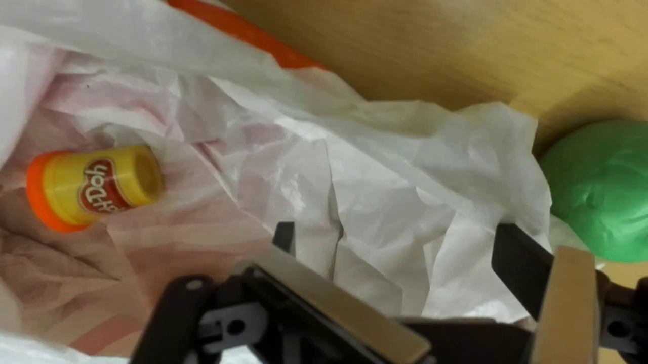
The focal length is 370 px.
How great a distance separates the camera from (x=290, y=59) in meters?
0.181

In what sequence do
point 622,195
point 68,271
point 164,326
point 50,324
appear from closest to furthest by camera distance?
point 164,326 → point 622,195 → point 68,271 → point 50,324

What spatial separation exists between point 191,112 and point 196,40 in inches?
2.22

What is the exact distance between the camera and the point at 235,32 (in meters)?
0.166

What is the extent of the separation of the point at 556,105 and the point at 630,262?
0.095 m

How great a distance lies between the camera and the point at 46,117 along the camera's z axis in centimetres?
22.2

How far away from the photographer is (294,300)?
92 millimetres

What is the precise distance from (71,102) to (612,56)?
29.7 cm

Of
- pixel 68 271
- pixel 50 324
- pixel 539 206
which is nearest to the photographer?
pixel 539 206

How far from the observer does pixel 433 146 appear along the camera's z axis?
0.160m

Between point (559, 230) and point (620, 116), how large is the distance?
0.091 meters

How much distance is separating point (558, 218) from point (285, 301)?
0.586ft

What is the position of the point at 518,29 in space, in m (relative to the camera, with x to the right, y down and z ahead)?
(0.100, -0.081, 0.194)

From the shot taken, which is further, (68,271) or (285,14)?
(68,271)

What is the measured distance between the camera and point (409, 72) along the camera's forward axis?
0.686ft

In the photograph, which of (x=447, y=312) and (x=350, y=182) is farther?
(x=350, y=182)

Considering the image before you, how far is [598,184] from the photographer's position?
190 mm

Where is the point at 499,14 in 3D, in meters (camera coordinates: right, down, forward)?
(0.088, -0.086, 0.189)

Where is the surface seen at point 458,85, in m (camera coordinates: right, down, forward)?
(0.077, -0.057, 0.214)

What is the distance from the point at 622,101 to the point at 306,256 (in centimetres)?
22.1

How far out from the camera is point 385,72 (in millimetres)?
209

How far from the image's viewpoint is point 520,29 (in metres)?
0.193

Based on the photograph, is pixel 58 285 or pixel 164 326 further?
pixel 58 285
